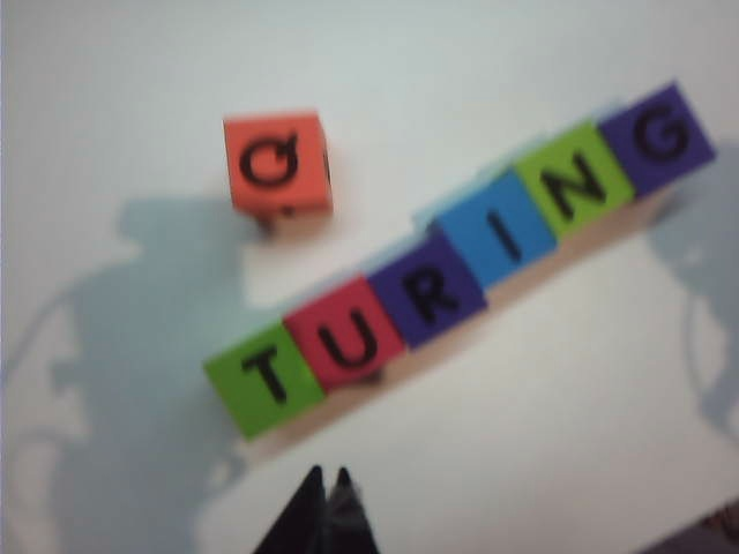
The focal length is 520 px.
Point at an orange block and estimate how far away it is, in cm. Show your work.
Position in the image: (275, 152)
Edge pixels: (229, 170), (327, 159)
Size in pixels = sqrt((327 - 229)**2 + (170 - 159)**2) = 99 px
Physical size ~ 5.3 cm
Depth = focal length * physical size / size in pixels = 520 * 5.3 / 99 = 27.8 cm
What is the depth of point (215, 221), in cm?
33.2
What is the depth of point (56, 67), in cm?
33.2
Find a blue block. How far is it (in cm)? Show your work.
Position in the image: (499, 231)
Edge pixels: (461, 254), (535, 207)
Size in pixels = sqrt((535 - 461)**2 + (254 - 207)**2) = 88 px
Physical size ~ 4.7 cm
Depth = focal length * physical size / size in pixels = 520 * 4.7 / 88 = 27.8 cm
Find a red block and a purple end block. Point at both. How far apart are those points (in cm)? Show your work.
Red block: pixel (344, 334), depth ~ 28.2 cm
Purple end block: pixel (658, 141), depth ~ 28.5 cm
Gap in the image plane ~ 19.9 cm
Depth gap = 28.5 - 28.2 = 0.3 cm
Distance = sqrt(gap in the image plane**2 + depth gap**2) = sqrt(19.9**2 + 0.3**2) = 19.9 cm
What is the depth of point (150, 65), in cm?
33.3
